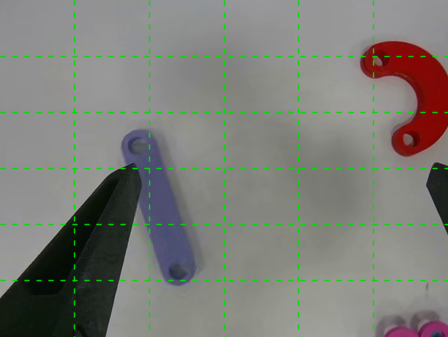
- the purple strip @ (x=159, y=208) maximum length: 8.8 cm
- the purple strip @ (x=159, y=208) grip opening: 1.9 cm
